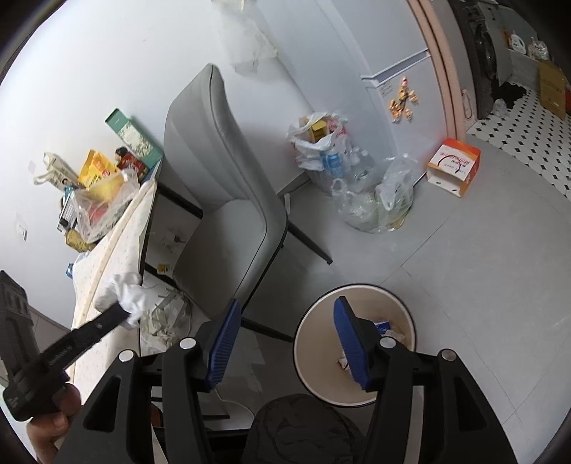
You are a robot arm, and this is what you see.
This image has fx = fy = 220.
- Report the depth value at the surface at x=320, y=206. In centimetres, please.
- 118.4 centimetres.
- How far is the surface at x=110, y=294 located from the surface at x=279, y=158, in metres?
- I get 1.142 metres.
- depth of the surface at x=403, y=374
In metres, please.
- Close to 0.058 metres.
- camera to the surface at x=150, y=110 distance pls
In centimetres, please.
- Approximately 73.4 centimetres.
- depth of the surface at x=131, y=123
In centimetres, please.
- That's 68.3 centimetres.
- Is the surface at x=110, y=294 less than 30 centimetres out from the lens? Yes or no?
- Yes.
